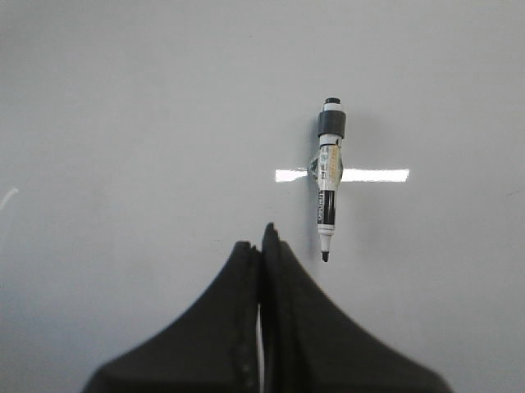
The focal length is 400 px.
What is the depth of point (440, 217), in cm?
36.3
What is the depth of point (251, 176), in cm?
36.1
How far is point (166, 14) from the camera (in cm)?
37.4
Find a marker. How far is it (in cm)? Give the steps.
Location: (326, 163)
Edge pixels: (321, 254), (330, 98)
Apparent size = √((330 − 321)² + (254 − 98)²) = 156 px
Physical size ≈ 13.7 cm
Distance from the camera = focal length × physical size ÷ apparent size = 400 × 13.7 ÷ 156 = 35.1 cm
